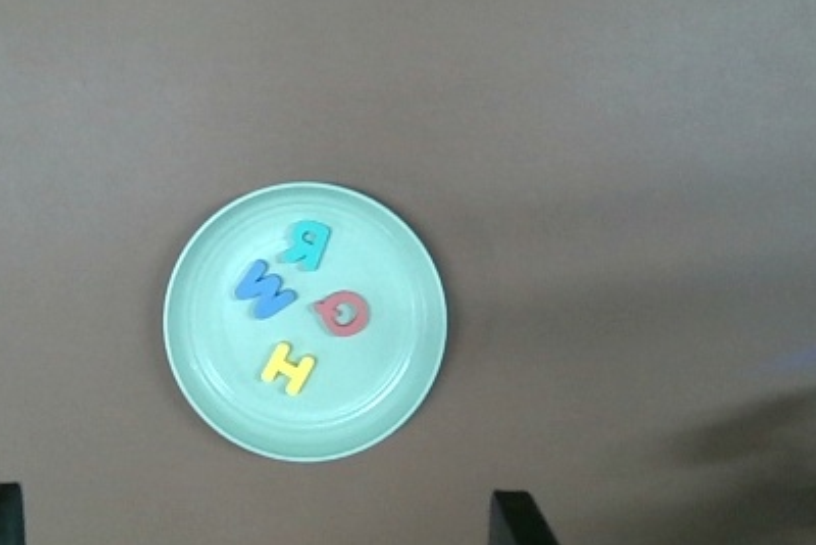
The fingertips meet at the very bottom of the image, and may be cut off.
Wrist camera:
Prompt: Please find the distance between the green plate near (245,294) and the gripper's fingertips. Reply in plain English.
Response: Something like 413 millimeters.

